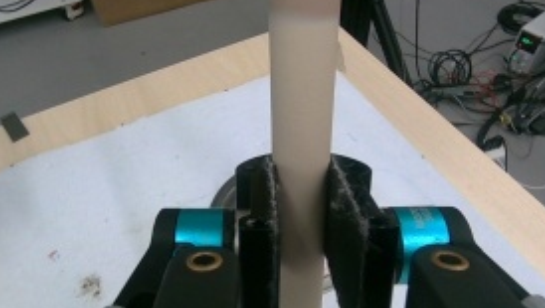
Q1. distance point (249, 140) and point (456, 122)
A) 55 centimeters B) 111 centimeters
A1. B)

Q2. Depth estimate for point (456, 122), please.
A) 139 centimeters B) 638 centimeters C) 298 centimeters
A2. A)

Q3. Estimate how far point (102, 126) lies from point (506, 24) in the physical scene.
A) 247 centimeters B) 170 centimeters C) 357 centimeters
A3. B)

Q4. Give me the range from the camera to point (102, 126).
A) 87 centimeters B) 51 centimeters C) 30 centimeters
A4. B)

